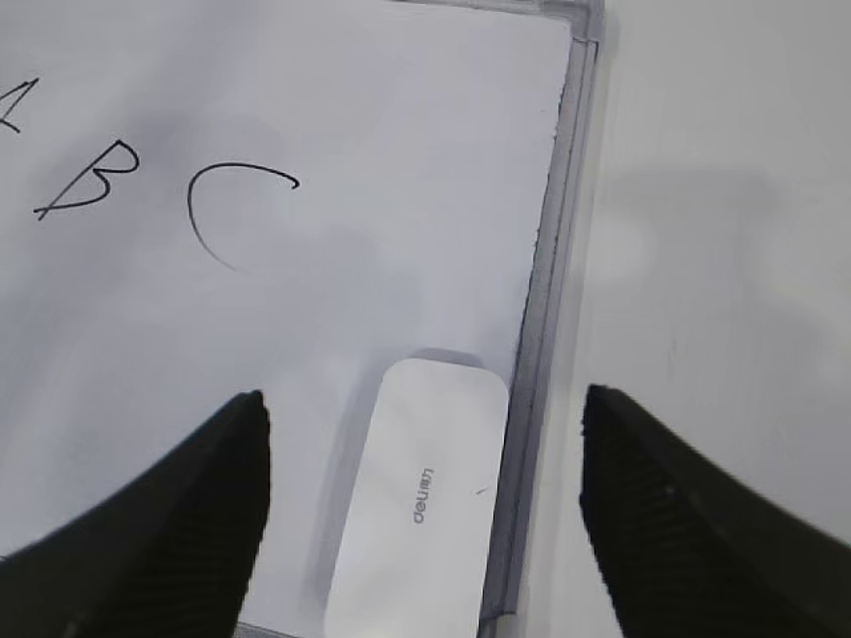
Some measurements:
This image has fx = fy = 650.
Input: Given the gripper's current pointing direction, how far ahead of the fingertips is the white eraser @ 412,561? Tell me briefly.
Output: The white eraser @ 412,561: 9.7 centimetres.
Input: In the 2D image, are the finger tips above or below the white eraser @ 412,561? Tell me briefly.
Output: The finger tips appear above the white eraser @ 412,561 in the 2D image.
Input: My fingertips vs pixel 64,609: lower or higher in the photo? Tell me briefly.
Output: In the photo, the fingertips appear higher than pixel 64,609.
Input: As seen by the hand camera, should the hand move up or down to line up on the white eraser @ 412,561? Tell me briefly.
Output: Needs to go down.
